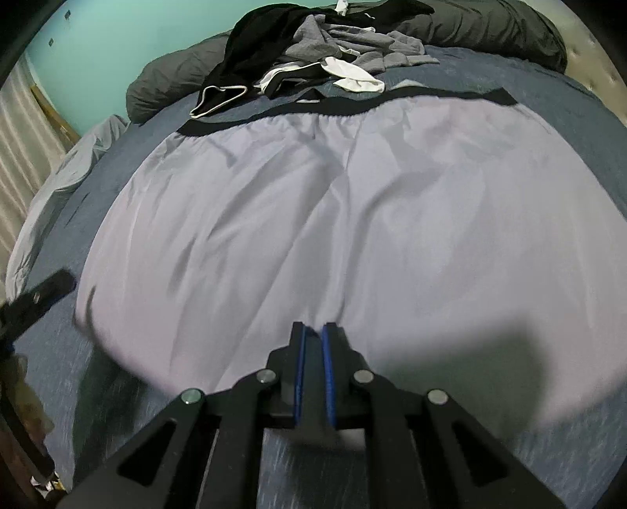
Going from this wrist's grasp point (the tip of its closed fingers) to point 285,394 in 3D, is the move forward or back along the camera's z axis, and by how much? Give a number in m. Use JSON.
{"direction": "back", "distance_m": 0.057}

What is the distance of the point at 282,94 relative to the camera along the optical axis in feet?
1.148

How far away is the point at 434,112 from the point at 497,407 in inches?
8.36

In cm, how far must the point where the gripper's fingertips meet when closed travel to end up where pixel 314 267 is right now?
3.7

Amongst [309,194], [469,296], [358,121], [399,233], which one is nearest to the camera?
[469,296]

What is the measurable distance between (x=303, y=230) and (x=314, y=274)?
0.027 meters

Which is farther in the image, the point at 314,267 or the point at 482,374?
the point at 314,267

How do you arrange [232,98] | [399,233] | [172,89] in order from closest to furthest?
[399,233]
[232,98]
[172,89]

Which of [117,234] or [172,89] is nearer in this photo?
[117,234]

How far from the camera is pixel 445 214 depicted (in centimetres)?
11.7

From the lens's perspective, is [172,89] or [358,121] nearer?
[358,121]

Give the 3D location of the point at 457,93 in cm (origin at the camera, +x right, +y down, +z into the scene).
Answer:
(15.3, -18.5, 17.0)

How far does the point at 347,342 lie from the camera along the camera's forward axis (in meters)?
0.100

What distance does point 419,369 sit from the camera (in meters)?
0.086

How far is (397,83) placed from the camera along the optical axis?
0.942 feet

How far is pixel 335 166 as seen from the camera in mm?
163

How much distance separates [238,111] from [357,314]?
42.4cm

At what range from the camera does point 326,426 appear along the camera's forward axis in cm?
8.8

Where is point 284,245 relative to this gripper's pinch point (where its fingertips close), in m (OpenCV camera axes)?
(-0.016, -0.049, 0.000)

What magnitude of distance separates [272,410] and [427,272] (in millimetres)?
87

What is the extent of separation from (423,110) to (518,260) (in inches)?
5.97

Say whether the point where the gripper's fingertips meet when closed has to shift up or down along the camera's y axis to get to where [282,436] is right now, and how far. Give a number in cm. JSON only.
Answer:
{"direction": "down", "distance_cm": 4.1}

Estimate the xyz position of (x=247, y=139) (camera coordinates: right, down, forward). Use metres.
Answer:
(-0.062, -0.121, 0.200)

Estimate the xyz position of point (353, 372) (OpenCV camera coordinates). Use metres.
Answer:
(0.015, 0.038, 0.081)

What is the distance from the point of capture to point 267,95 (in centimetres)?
34.6

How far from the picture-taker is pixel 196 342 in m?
0.110

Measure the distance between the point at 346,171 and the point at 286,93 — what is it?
318 millimetres
